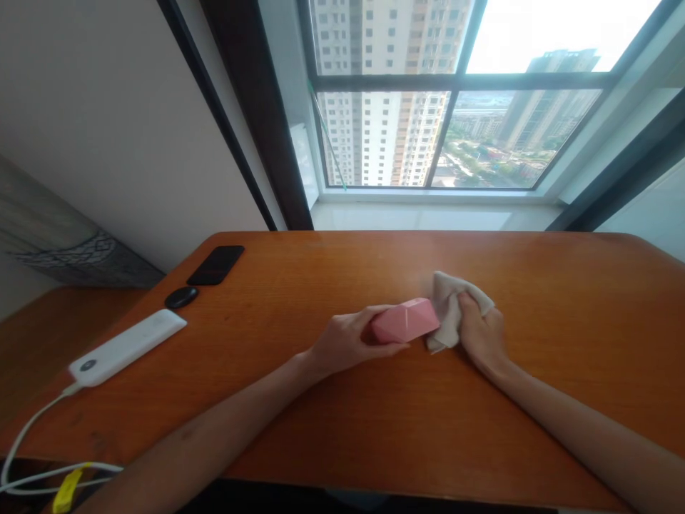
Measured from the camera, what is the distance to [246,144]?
517 millimetres

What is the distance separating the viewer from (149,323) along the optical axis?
434mm

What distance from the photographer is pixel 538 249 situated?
0.513m

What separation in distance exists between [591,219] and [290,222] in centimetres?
97.3

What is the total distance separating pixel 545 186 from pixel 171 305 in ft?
8.989

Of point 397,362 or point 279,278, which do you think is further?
point 279,278

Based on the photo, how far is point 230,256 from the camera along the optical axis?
23.71 inches

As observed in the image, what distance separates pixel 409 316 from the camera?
11.84 inches

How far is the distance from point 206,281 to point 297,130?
5.427ft

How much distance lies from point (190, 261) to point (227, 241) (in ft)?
0.374

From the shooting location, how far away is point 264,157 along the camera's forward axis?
589 mm

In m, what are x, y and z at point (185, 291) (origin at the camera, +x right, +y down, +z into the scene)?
(-0.339, 0.100, 0.510)

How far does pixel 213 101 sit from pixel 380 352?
0.625 m

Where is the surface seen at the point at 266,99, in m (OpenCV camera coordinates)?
(-0.166, -0.457, 0.490)

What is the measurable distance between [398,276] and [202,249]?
1.771ft

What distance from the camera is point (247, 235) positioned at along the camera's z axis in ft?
2.293

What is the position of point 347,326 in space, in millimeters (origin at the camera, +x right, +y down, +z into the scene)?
(9, 125, 305)

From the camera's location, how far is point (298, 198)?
70.4 cm

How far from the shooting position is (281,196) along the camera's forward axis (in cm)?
69.1
